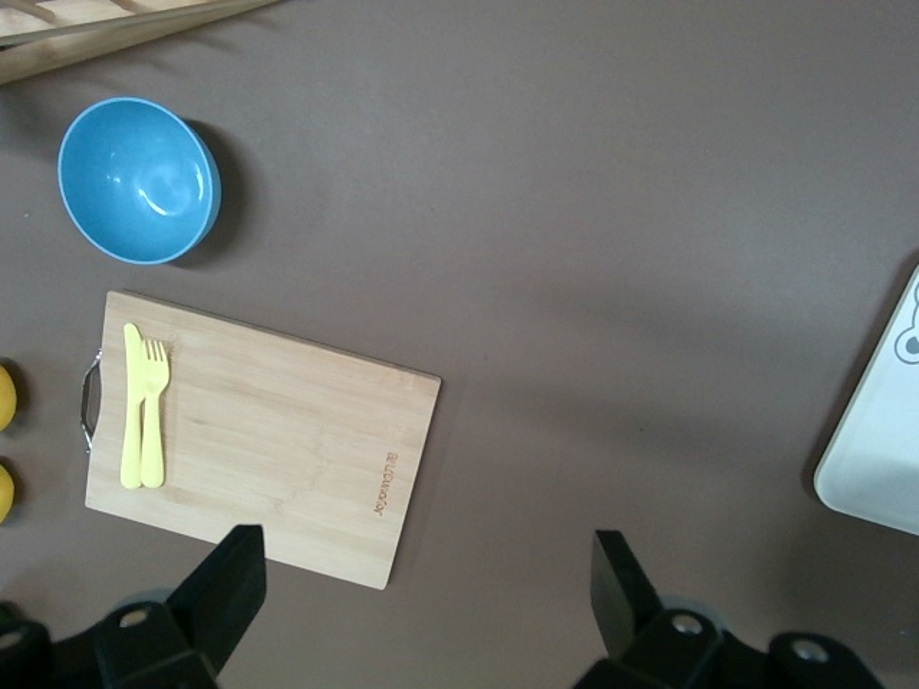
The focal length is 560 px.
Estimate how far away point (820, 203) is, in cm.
48.6
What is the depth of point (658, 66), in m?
0.469
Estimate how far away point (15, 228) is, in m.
0.534
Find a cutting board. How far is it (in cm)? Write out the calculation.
Pixel: (295, 437)
Edges: (100, 398), (413, 484)
Apparent size = √((413 - 100)² + (484 - 398)²) = 325 px
Real size ≈ 32.6 cm
Distance from the camera = focal length · real size / apparent size = 560 · 32.6 / 325 = 56.2 cm
